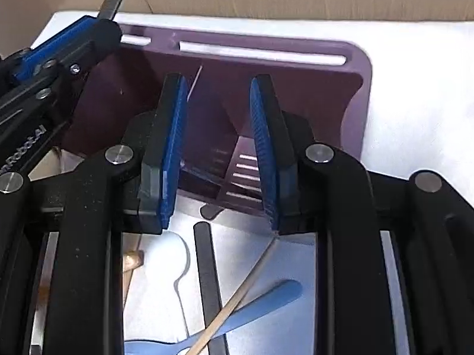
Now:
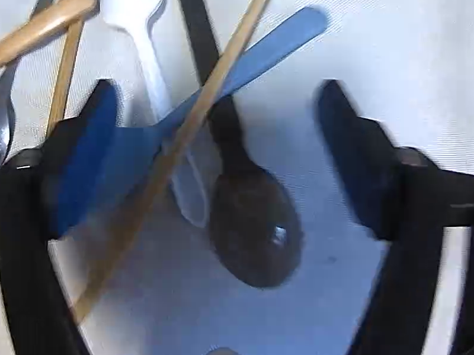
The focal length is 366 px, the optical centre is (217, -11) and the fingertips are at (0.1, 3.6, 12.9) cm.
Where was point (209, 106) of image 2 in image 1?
[208, 341]
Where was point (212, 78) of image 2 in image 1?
[213, 323]
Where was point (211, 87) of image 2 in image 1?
[212, 327]
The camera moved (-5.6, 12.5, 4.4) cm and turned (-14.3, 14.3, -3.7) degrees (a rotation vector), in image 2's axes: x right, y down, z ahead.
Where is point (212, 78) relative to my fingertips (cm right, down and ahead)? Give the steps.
Same point in image 1: (213, 323)
Lens distortion: too large to triangulate
Estimated depth ≈ 14.5 cm
Right of the camera = (x - centre x) * depth / focal length = (212 - 217) * 14.5 / 366 = -0.2 cm
Down from the camera = (y - centre y) * depth / focal length = (78 - (-11)) * 14.5 / 366 = 3.5 cm
Offset = (right, down, depth) - fingertips = (-0.2, 3.5, 14.5) - (0.1, 3.6, 12.9) = (-0.3, -0.1, 1.6) cm
Would closing now pinch that exact spot? no
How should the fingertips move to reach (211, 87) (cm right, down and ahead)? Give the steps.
Same point in image 1: (212, 327)
Lens distortion: too large to triangulate
Estimated depth ≈ 14.3 cm
Right of the camera ≈ -0.2 cm
Down from the camera ≈ 4.0 cm
Offset = (right, down, depth) - fingertips = (-0.2, 4.0, 14.3) - (0.1, 3.6, 12.9) = (-0.3, 0.4, 1.4) cm
Would closing now pinch that exact spot? maybe
